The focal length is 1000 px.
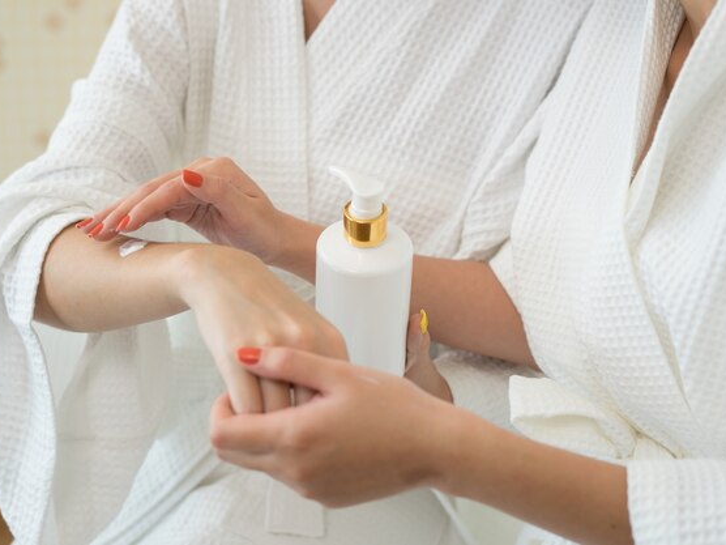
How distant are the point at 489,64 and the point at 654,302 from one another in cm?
35

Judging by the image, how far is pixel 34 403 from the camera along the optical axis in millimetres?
1038

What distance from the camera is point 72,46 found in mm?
1592

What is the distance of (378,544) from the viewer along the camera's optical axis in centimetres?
107

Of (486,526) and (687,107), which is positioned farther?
(486,526)

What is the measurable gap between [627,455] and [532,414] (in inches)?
4.1

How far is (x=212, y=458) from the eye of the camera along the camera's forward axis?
1.09 meters

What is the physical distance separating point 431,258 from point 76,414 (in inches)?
16.4

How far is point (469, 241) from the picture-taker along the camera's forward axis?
43.6 inches

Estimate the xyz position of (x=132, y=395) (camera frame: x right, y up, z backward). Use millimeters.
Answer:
(-244, -130, -1058)

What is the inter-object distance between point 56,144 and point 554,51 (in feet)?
1.79

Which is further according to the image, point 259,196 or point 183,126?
point 183,126

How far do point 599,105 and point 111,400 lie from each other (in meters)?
0.60

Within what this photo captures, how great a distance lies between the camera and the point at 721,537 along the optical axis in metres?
0.79

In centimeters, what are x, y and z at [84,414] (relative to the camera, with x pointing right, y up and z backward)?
(-30, -15, -107)

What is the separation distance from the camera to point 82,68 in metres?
1.61

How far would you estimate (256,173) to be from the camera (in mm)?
1119

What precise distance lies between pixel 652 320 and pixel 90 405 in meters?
0.58

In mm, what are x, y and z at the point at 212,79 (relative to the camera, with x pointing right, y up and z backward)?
(-173, 221, -1148)

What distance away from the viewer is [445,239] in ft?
3.68

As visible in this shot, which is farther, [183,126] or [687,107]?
[183,126]
